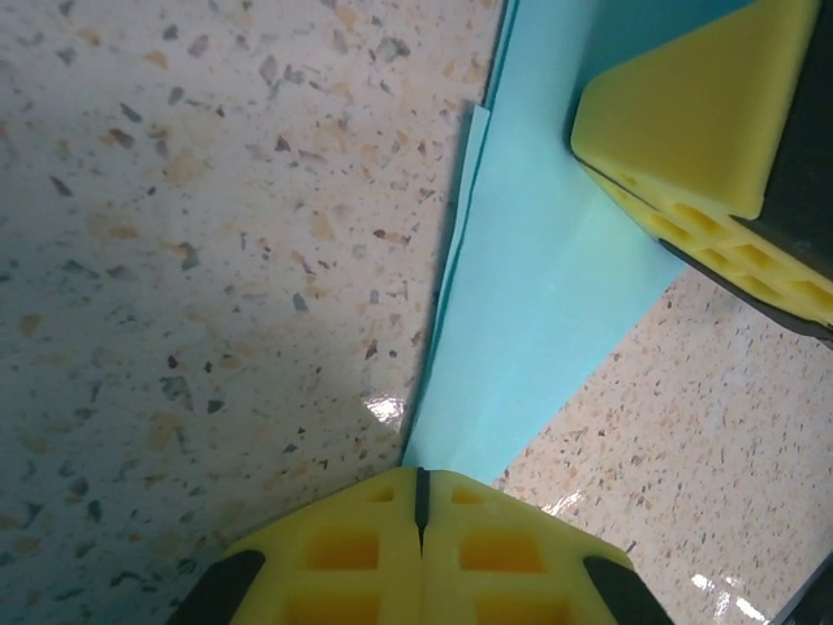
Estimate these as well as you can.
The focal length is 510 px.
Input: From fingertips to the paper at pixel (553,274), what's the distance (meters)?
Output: 0.053 m.
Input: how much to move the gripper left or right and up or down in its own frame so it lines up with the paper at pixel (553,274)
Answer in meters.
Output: 0.028 m right / 0.031 m up.
